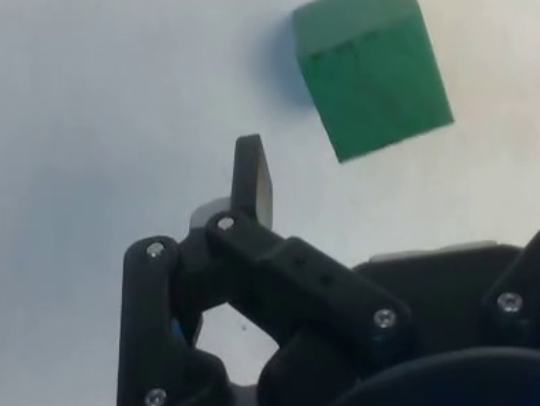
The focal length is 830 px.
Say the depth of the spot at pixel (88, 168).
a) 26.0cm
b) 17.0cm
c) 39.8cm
c
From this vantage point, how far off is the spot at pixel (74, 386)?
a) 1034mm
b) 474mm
b
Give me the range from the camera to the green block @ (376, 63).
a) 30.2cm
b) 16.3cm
a
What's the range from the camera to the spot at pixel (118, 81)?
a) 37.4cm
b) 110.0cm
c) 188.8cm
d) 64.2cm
a
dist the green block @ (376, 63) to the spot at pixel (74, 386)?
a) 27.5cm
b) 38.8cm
a
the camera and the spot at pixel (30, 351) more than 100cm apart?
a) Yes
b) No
b
